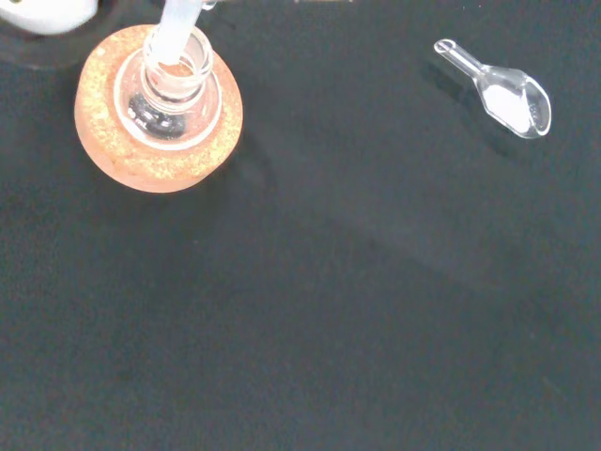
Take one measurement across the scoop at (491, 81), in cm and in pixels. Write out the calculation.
Physical size: about 10.5 cm
Edge pixels: (437, 41), (549, 125)
Apparent size = sqrt((549 - 437)^2 + (125 - 41)^2) = 140 px
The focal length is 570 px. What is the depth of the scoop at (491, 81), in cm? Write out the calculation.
Depth = focal length * physical size / apparent size = 570 * 10.5 / 140 = 42.8 cm
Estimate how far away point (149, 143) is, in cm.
27.0
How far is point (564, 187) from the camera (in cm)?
43.4
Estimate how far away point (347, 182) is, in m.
0.350
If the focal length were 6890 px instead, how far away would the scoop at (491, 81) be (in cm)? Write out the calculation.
Depth = focal length * physical size / apparent size = 6890 * 10.5 / 140 = 516.8 cm
